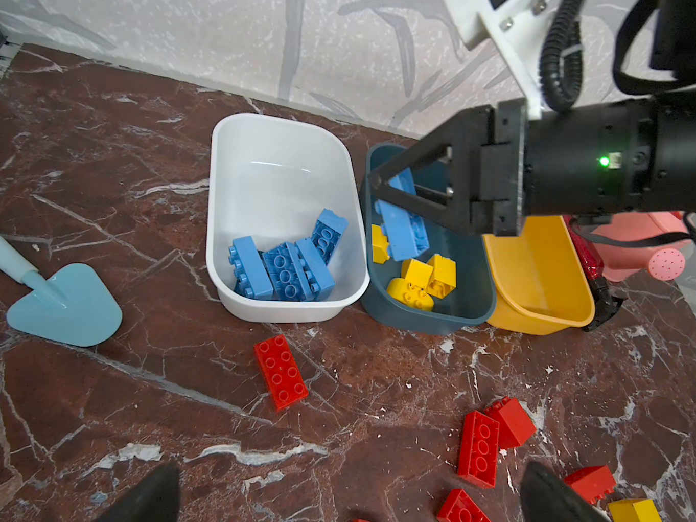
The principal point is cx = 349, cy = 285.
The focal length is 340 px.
Find x, y, z, in cm, such that the pale blue trowel is at the fingertip point plus (x, y, z) along the camera axes x forward, y left, z up.
(21.9, 25.3, 3.1)

